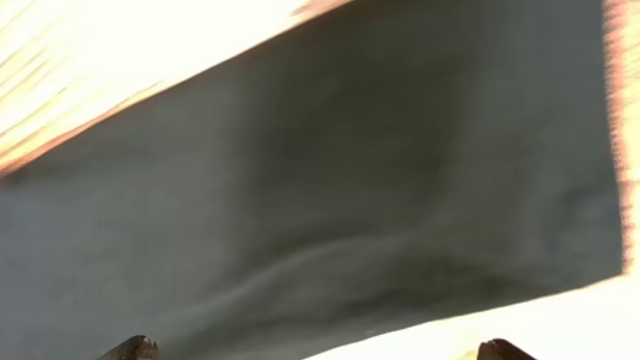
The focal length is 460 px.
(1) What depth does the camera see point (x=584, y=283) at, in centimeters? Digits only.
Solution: 23.2
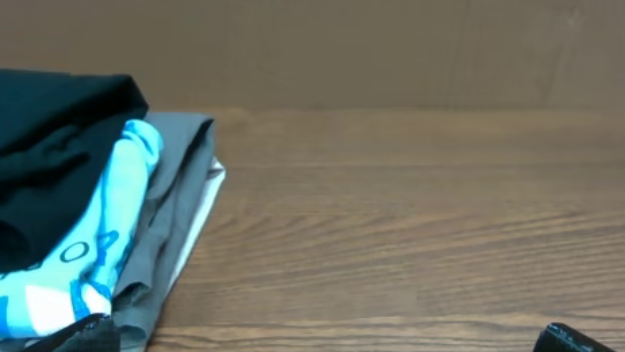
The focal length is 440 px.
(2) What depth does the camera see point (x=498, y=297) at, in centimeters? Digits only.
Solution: 32.2
